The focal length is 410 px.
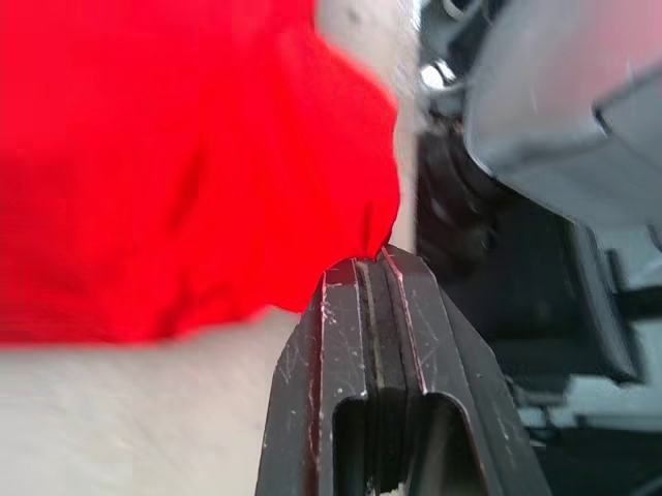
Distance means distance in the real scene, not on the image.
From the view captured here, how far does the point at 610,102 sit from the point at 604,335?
234 millimetres

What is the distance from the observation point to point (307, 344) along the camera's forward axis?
0.208ft

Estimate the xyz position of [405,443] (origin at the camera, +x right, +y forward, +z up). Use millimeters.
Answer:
(11, 60, -29)

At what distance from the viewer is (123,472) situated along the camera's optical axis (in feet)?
0.40

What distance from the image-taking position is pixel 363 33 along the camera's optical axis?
0.25 meters

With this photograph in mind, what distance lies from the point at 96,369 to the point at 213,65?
118 mm

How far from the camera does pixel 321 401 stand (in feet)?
0.18

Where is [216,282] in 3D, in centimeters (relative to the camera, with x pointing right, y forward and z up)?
(-4.0, 14.1, -1.2)

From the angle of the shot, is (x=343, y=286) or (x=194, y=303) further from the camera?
(x=194, y=303)

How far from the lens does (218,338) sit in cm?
13.9

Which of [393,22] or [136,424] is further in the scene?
[393,22]

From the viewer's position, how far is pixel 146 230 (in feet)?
0.45

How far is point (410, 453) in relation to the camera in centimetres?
6.1

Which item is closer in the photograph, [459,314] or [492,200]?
[459,314]

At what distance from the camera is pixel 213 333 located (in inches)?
5.41

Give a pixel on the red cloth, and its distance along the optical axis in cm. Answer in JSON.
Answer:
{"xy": [185, 177], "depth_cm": 14.6}

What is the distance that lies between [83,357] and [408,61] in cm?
24.7

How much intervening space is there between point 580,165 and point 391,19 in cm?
15.9
